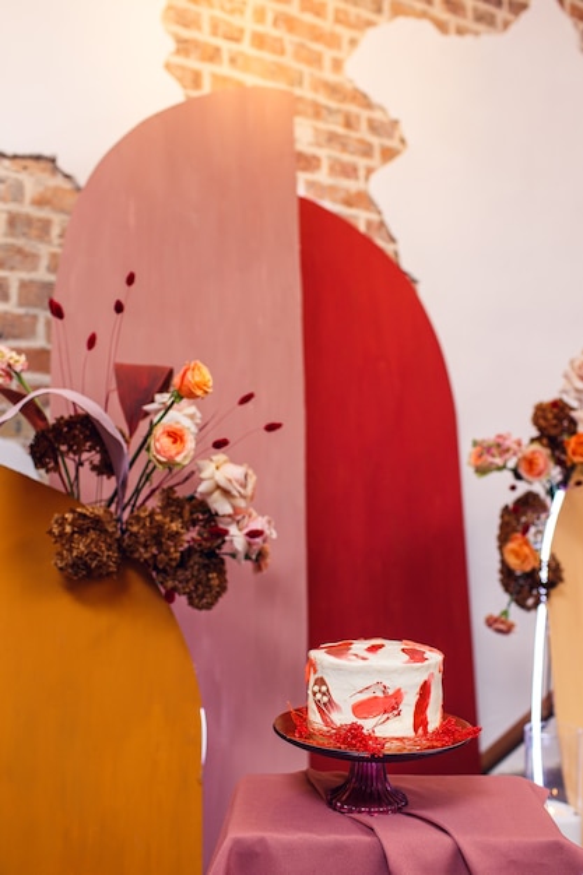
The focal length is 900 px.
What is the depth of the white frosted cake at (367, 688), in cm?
125.7
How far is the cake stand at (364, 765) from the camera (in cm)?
126.2
